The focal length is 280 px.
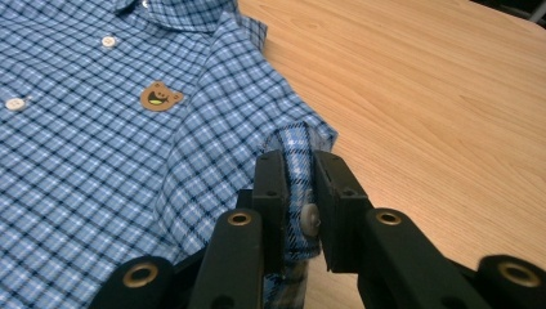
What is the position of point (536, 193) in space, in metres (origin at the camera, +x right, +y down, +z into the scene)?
(0.199, 0.030, 0.210)

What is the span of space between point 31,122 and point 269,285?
19.4 cm

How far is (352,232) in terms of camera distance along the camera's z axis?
7.5cm

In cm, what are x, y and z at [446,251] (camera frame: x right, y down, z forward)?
(11.2, 6.3, 17.9)

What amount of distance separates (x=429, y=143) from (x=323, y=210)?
17.8cm

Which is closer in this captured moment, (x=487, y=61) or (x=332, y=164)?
(x=332, y=164)

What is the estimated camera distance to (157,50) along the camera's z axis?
0.774ft

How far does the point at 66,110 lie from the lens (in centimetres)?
19.2

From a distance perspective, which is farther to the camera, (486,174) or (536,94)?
(536,94)

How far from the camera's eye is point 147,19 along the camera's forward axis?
0.240 m

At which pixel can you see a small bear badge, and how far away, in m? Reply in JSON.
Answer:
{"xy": [157, 95], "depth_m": 0.210}

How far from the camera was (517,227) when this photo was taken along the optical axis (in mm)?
193

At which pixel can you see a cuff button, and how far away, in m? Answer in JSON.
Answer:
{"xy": [309, 218], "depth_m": 0.093}

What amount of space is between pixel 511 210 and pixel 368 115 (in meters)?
0.122

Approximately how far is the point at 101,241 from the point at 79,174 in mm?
45

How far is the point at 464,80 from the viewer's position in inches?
10.66

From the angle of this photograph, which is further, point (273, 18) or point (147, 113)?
point (273, 18)

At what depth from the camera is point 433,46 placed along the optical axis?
295 millimetres

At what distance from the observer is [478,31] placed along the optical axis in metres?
0.321
